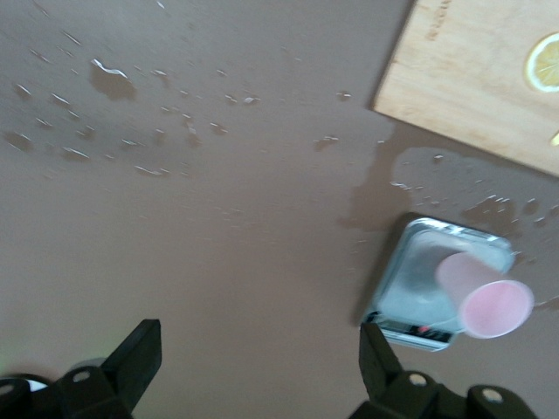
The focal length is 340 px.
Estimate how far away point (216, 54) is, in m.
0.38
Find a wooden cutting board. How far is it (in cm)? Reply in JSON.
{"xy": [455, 82], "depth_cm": 37.1}
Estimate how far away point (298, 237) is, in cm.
46.6
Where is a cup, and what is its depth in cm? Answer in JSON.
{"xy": [493, 303], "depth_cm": 36.1}
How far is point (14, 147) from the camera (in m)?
0.42
